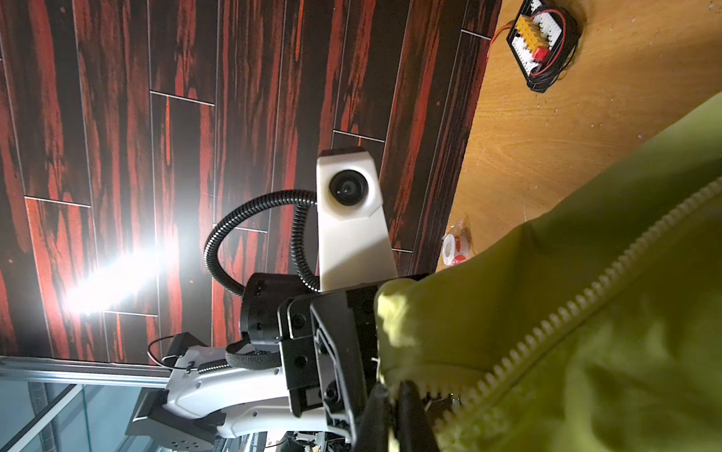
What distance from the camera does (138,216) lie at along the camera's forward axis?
672 millimetres

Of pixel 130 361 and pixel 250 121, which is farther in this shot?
pixel 130 361

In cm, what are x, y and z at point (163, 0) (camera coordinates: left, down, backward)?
(34.2, -36.9, -56.2)

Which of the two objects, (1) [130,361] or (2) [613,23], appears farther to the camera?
(1) [130,361]

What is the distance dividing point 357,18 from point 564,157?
0.46m

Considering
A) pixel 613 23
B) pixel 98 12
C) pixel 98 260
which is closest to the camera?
pixel 613 23

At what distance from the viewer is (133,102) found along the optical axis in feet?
1.99

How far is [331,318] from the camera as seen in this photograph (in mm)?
152

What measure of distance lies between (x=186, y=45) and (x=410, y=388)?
69.2cm

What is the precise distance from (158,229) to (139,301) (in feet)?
0.58

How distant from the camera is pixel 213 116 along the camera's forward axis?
2.033ft

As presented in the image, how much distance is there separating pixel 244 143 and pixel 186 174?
13.4 centimetres

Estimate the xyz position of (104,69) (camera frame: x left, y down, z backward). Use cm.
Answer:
(45.9, -26.4, -59.1)

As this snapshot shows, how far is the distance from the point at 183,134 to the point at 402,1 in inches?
19.33

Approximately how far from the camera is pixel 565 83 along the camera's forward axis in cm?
32.3

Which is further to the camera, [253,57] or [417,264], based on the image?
[417,264]

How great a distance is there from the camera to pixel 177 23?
57.2 cm

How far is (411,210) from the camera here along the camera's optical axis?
0.70 m

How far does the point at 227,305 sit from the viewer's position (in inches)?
29.27

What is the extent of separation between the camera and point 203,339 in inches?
30.21

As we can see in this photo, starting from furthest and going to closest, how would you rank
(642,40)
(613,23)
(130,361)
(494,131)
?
(130,361) > (494,131) > (613,23) > (642,40)

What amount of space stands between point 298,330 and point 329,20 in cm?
58.3

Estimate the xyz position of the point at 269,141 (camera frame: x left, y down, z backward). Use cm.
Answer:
(18.3, -16.2, -63.8)
